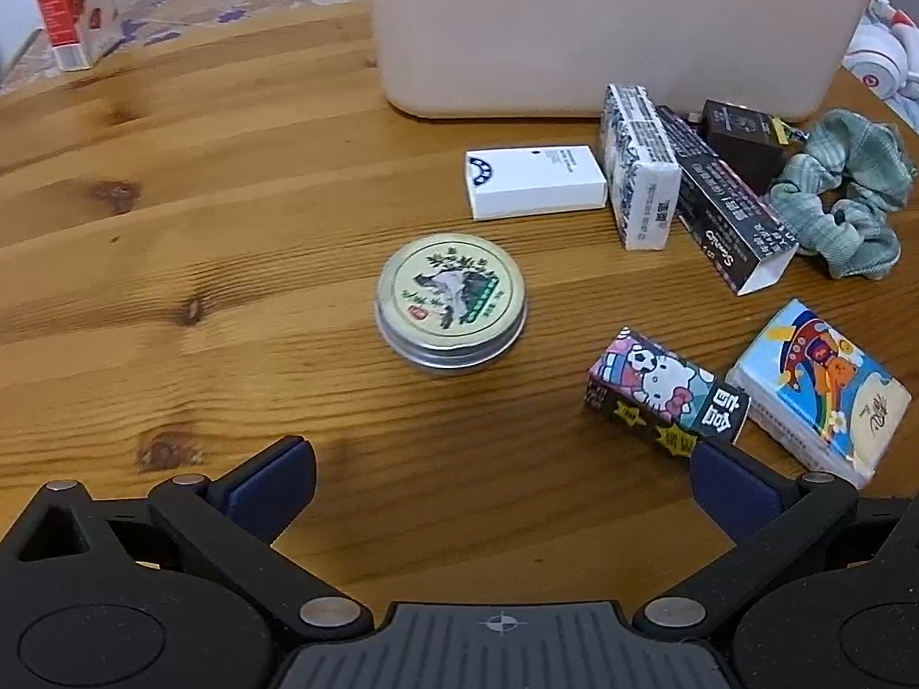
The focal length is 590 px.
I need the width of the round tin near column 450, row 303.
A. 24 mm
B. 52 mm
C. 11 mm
B

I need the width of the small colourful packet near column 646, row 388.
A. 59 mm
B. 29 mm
B

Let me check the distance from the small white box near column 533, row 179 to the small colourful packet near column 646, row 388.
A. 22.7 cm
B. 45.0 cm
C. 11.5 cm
C

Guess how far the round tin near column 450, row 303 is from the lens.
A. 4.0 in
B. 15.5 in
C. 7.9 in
C

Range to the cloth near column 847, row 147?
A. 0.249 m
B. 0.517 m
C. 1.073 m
A

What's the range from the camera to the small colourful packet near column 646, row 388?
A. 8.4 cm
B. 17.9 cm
B

